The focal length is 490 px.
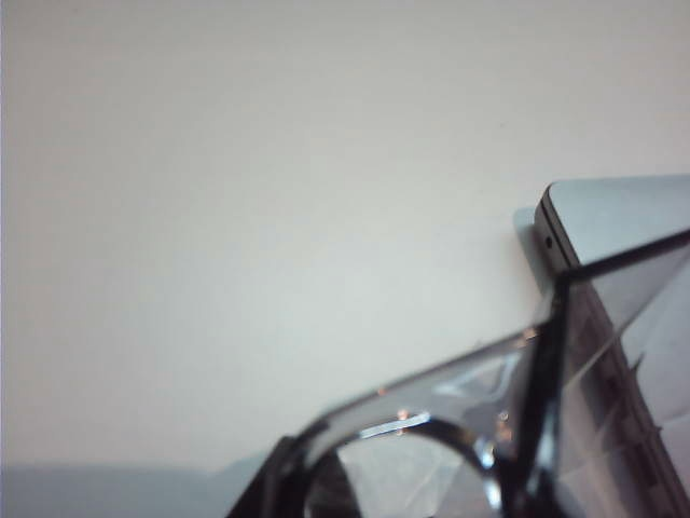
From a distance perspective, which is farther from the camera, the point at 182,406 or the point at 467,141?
the point at 467,141

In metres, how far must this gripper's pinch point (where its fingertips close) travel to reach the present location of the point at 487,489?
0.07

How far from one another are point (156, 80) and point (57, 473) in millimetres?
185

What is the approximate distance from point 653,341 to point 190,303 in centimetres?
15.7

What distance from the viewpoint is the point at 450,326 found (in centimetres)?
18.0

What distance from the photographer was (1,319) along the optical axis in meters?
0.17

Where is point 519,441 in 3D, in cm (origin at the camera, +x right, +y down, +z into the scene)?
(5.0, 5.5, 14.9)

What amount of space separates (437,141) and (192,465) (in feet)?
0.57

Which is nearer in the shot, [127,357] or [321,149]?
[127,357]

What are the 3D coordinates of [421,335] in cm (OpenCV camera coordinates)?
(2.4, 2.7, 17.7)

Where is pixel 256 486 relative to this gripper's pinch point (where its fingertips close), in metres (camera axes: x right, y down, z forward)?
(-0.020, 0.028, 0.049)

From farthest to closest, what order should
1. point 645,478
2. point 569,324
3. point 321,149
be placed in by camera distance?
point 321,149 > point 569,324 > point 645,478

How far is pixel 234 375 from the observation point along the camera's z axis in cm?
16.3

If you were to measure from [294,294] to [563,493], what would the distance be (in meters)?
0.11

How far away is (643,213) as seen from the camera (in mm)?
191

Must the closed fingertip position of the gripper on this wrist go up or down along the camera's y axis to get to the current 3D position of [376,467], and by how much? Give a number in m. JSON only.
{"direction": "down", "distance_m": 0.023}

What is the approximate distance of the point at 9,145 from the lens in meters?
0.21

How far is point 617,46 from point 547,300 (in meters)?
0.20

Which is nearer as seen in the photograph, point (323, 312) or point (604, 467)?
point (604, 467)

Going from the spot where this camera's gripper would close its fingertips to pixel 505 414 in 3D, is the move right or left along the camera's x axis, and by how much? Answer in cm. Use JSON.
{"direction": "right", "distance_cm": 5.7}

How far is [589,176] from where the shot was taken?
232mm

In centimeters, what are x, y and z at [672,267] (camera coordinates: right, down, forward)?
(11.6, 0.2, 17.9)

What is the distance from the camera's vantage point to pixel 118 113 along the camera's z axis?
230mm

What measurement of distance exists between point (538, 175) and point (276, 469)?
171 millimetres

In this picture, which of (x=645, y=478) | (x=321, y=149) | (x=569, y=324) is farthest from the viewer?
(x=321, y=149)

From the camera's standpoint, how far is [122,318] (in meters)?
0.17

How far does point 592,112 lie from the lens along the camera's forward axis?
0.855 feet
